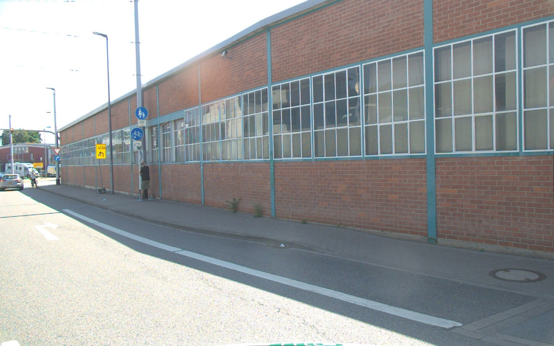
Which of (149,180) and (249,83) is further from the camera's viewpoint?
(149,180)

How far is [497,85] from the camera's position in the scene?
825 centimetres

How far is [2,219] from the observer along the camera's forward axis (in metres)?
16.7

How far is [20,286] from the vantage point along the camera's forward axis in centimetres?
672

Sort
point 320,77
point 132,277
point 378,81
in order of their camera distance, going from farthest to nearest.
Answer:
1. point 320,77
2. point 378,81
3. point 132,277

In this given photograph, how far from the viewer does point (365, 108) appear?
10255 mm

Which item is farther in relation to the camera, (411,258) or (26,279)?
(411,258)

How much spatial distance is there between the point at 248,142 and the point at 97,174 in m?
23.2

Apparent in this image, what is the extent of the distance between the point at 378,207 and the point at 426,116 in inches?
85.2

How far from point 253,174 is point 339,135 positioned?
3447 millimetres

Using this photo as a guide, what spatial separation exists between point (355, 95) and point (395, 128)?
128cm

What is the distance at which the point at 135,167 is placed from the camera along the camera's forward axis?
82.2 ft

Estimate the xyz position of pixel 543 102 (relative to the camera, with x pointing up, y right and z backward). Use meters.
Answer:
(1.06, 4.31, -7.66)

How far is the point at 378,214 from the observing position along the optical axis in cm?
1011

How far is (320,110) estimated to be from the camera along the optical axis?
12.3m

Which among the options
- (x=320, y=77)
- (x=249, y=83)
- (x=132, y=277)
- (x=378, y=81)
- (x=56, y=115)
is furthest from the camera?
(x=56, y=115)

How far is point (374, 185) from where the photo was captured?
10.2 metres

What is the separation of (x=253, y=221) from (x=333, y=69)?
444 centimetres

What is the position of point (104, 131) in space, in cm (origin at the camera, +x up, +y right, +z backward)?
(251, -1196, -3143)

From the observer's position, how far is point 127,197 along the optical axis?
24.3 metres

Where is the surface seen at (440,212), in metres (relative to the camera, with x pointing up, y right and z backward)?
(-0.77, 3.04, -8.90)

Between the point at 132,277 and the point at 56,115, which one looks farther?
the point at 56,115

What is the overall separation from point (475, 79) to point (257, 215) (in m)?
7.23
